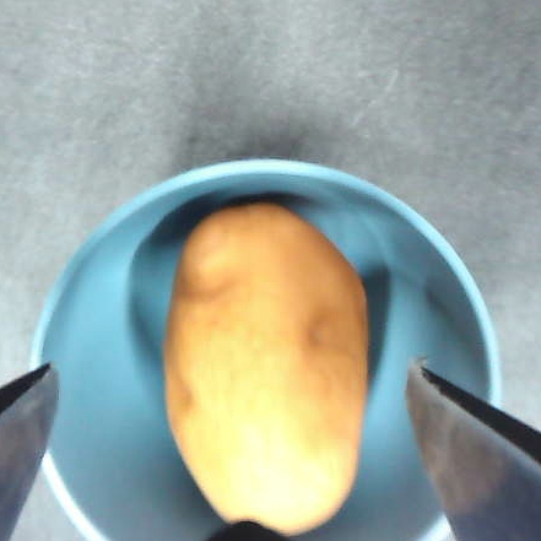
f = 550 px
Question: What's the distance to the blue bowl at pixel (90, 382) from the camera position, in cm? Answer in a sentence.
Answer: In this image, the depth of the blue bowl at pixel (90, 382) is roughly 16.3 cm.

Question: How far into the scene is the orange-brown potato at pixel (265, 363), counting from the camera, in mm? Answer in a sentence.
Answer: The camera is separated from the orange-brown potato at pixel (265, 363) by 134 mm.

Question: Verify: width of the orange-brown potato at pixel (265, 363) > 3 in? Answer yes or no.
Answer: No.

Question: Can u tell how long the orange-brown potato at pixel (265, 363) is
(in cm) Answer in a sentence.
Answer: The estimate for the length of the orange-brown potato at pixel (265, 363) is 8.4 cm.

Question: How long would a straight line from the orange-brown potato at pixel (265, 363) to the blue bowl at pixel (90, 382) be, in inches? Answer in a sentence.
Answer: Taking depth into account, the orange-brown potato at pixel (265, 363) and the blue bowl at pixel (90, 382) are 2.3 in apart.

